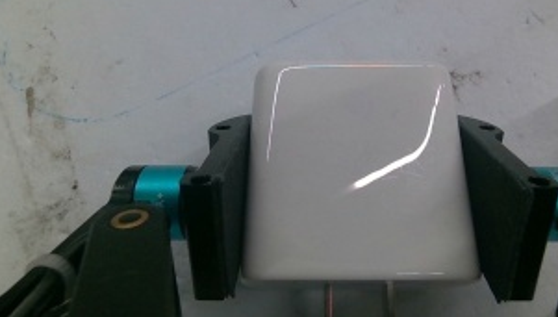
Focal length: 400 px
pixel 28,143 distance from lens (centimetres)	12
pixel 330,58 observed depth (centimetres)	13
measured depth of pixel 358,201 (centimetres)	8
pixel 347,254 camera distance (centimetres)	8
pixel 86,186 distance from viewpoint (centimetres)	12
